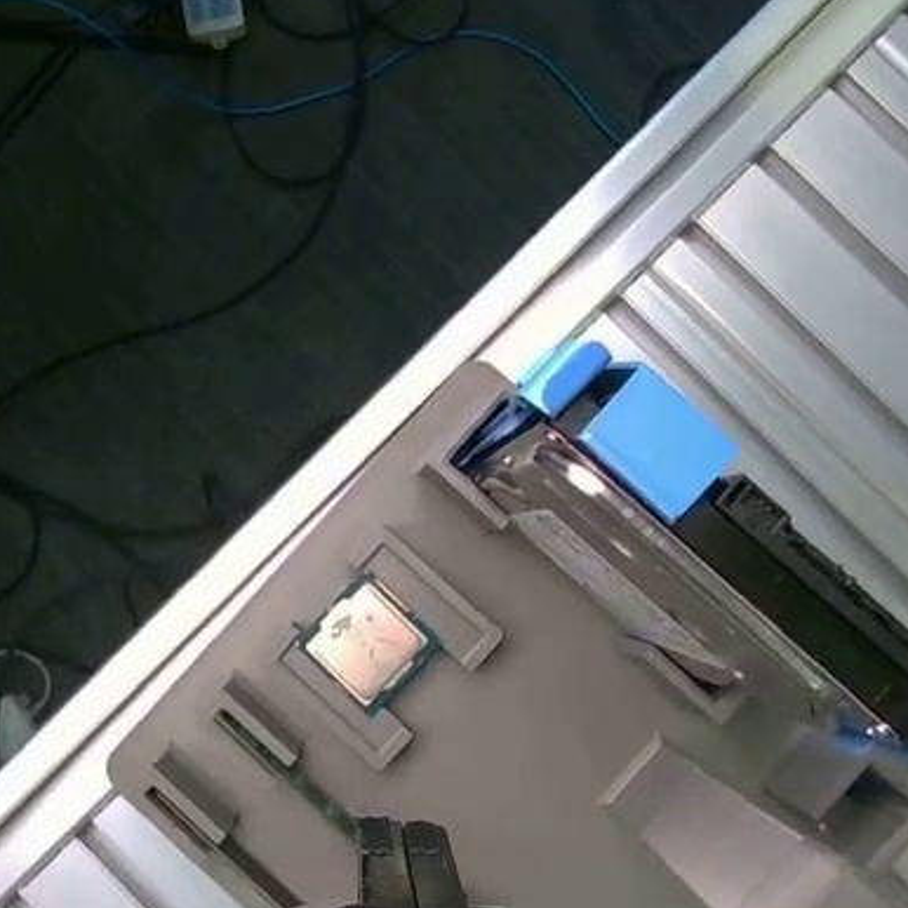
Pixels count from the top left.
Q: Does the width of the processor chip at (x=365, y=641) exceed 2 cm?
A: yes
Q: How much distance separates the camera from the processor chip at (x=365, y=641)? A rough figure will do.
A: From the lens, the processor chip at (x=365, y=641) is about 32 cm away.
